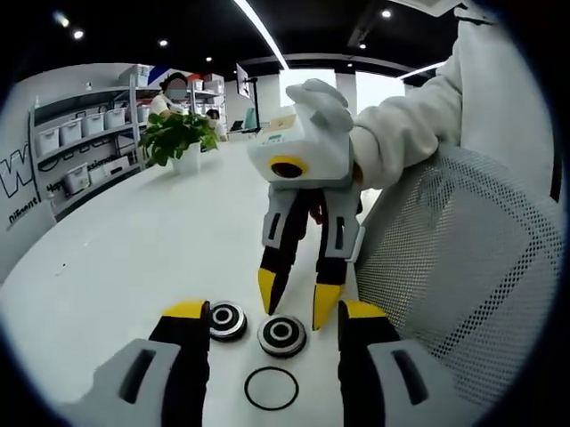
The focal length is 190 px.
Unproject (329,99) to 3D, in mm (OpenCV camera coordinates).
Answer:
(32, -78, 104)

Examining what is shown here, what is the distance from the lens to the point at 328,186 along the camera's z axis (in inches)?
6.15

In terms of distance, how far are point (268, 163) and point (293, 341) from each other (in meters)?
0.145

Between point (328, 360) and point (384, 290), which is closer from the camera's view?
point (328, 360)

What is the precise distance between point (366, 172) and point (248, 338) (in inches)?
8.46

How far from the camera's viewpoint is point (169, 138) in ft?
2.050

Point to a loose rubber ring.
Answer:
(248, 389)

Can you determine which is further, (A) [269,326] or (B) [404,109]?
(B) [404,109]

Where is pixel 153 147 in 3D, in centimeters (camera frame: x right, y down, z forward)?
(-54.0, -29.6, 62.8)

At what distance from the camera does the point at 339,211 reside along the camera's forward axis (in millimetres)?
152

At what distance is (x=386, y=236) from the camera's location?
0.228m

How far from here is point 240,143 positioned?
4.921ft

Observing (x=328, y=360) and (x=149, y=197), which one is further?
(x=149, y=197)

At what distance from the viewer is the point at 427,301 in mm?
127

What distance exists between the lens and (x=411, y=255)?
0.174 metres

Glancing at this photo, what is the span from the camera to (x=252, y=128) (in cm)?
196.5

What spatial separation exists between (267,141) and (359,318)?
0.119 m

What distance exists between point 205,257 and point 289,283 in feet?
0.441
